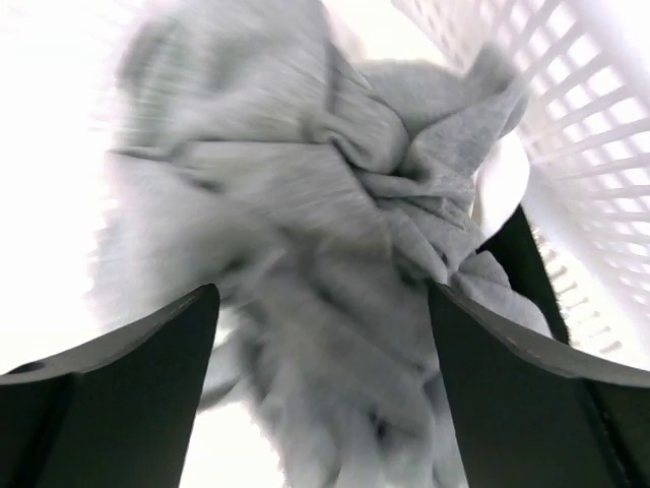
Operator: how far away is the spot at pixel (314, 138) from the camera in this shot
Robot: 0.16 metres.
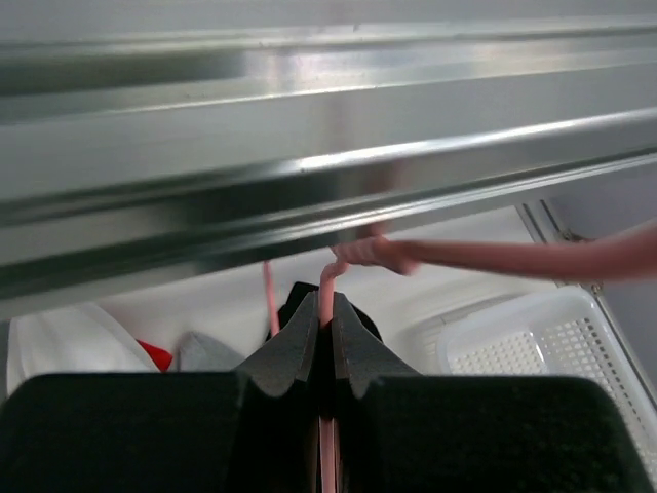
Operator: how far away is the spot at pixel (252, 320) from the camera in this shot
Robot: 0.54 metres.
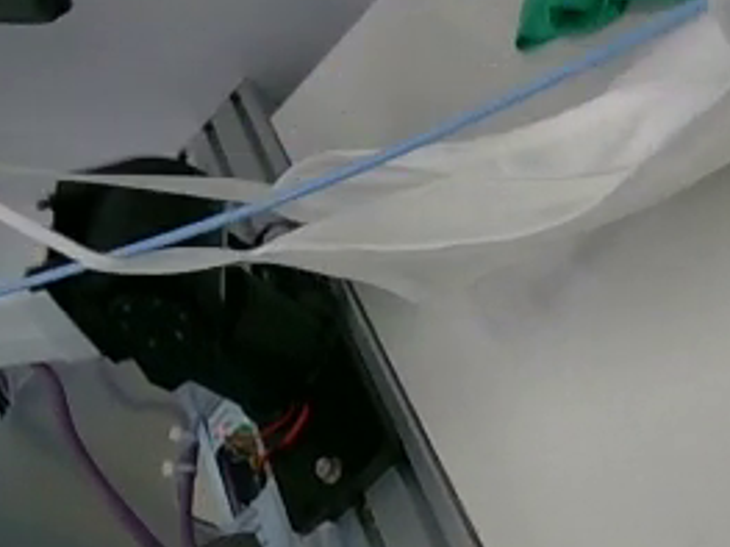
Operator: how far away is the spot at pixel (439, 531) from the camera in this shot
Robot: 0.47 metres.
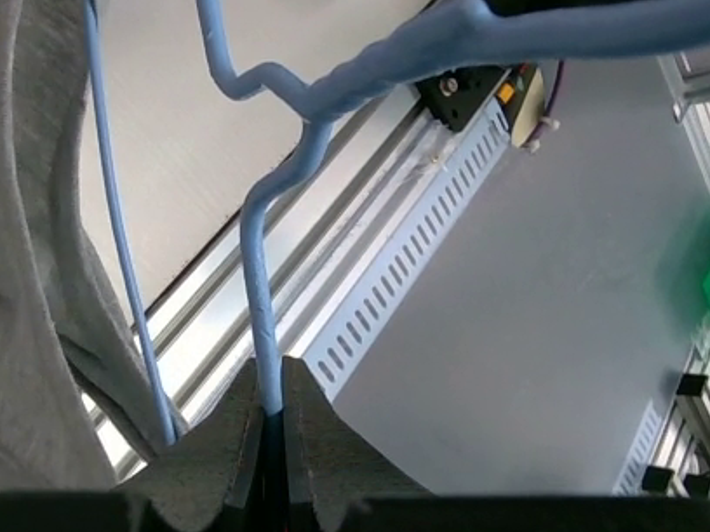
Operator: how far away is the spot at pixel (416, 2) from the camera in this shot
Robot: 0.51 metres.
